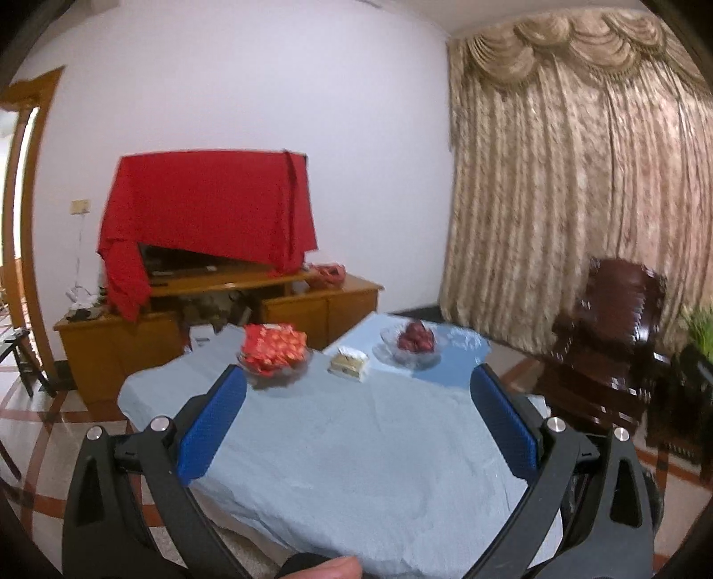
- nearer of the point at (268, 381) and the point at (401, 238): The point at (268, 381)
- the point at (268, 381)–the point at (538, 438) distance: 34.5 in
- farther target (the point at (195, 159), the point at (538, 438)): The point at (195, 159)
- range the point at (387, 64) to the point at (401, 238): 67.3 in
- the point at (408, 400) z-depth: 30.5 in
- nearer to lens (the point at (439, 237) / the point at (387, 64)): The point at (387, 64)
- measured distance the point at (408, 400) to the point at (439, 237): 89.8 in
